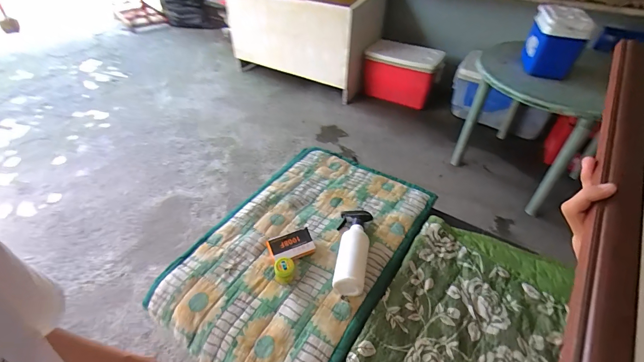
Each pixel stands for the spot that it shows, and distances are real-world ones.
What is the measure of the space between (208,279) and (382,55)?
239.6 centimetres

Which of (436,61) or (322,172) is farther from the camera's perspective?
(436,61)

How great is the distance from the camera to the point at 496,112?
8.002ft

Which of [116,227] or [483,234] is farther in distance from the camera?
[116,227]

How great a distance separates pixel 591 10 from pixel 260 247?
8.214 feet

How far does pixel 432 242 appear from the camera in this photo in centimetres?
85.3

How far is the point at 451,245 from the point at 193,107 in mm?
2425

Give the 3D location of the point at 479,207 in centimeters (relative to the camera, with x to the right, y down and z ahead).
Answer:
(94.9, 16.2, 198.8)

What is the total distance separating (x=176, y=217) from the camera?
1.909 m

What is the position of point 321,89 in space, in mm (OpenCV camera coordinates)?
(-2, -794, 2853)

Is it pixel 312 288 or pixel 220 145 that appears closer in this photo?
pixel 312 288

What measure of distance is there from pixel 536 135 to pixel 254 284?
249.3 centimetres

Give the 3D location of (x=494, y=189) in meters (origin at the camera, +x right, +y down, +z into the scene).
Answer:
(1.077, 0.053, 2.066)

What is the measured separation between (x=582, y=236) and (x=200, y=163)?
2.192 meters

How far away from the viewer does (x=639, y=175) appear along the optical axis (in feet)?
1.076

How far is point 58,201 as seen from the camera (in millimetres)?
2002

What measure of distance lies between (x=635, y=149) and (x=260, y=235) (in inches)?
28.64

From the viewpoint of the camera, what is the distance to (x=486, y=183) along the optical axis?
210.5cm

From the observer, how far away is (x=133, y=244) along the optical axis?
5.651 ft

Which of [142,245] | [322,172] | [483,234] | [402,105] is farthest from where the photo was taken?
[402,105]

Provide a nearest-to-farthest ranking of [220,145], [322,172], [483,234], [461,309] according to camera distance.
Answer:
1. [461,309]
2. [483,234]
3. [322,172]
4. [220,145]

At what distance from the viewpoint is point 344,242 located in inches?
31.72

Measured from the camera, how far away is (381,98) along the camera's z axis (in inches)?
108.34
